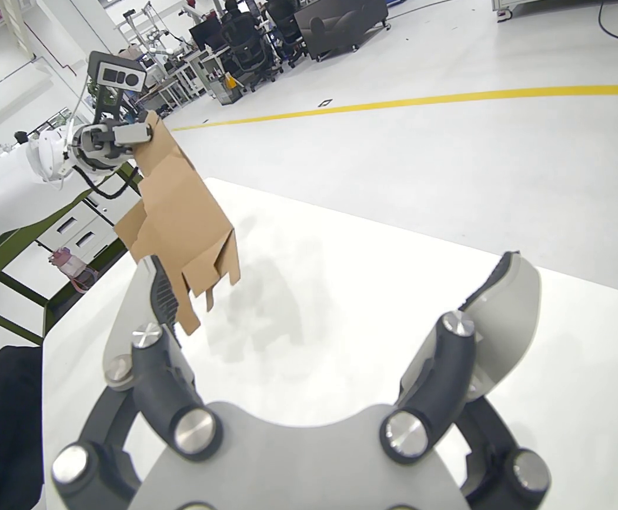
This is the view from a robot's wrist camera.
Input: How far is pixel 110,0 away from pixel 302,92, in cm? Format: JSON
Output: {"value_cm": 599.2}
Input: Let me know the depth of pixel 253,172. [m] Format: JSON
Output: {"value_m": 2.305}
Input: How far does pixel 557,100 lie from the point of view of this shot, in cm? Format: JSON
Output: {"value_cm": 123.2}
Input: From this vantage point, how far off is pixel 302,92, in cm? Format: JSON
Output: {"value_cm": 304.4}
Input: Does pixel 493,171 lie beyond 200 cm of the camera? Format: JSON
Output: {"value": false}
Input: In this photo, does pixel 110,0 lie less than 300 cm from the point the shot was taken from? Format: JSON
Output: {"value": false}
